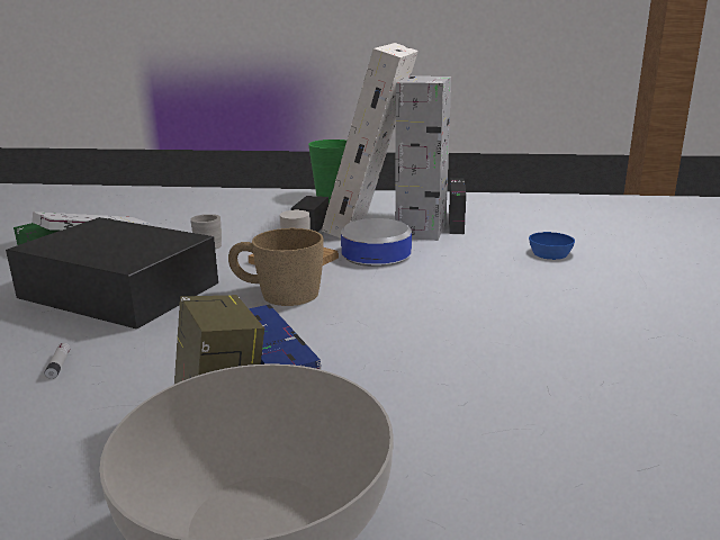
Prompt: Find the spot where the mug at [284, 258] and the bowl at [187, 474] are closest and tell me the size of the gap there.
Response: roughly 222 mm

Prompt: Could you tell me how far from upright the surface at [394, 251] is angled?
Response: roughly 0°

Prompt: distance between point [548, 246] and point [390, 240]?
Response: roughly 185 mm

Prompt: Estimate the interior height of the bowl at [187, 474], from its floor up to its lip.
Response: roughly 60 mm

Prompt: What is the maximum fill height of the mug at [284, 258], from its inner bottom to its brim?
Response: roughly 59 mm

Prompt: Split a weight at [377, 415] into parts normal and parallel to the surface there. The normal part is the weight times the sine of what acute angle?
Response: roughly 5°

